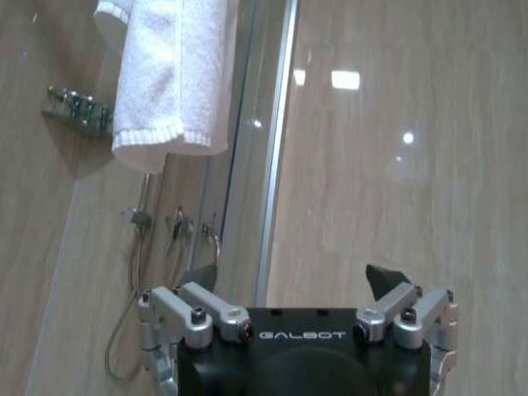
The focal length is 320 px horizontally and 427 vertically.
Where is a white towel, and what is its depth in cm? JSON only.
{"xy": [173, 92], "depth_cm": 45.5}
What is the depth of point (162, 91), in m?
0.450
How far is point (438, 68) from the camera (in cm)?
108.8
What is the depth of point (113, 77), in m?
1.331
